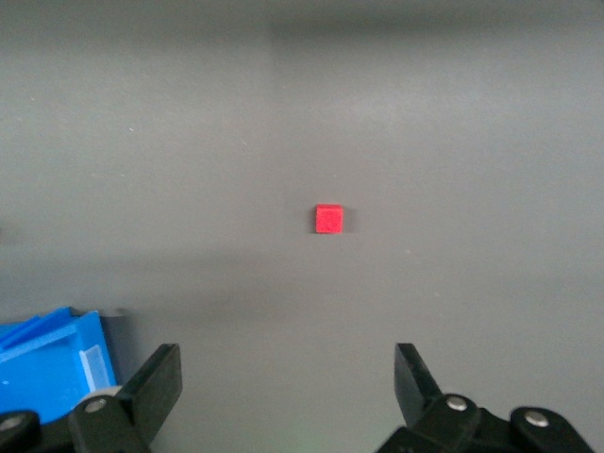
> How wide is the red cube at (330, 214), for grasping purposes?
Probably around 0.038 metres.
